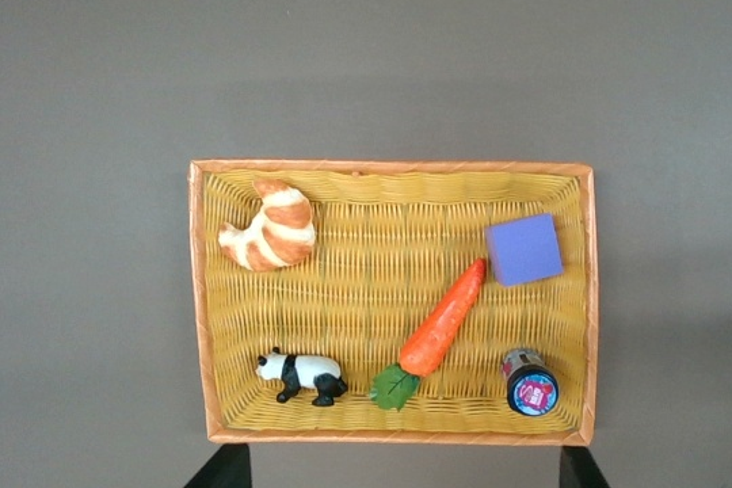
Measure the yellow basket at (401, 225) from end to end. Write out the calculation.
Real span ≈ 39.6 cm
Endpoints: (196, 301), (597, 304)
Span in pixels = √((597 - 196)² + (304 - 301)²) = 401 px
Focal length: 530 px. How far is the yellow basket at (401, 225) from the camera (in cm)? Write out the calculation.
Depth = focal length × real span / span in pixels = 530 × 39.6 / 401 = 52.3 cm
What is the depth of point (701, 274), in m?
0.581
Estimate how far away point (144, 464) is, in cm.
59.8
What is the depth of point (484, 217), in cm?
56.9
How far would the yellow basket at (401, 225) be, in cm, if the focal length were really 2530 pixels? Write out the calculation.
Depth = focal length × real span / span in pixels = 2530 × 39.6 / 401 = 249.8 cm
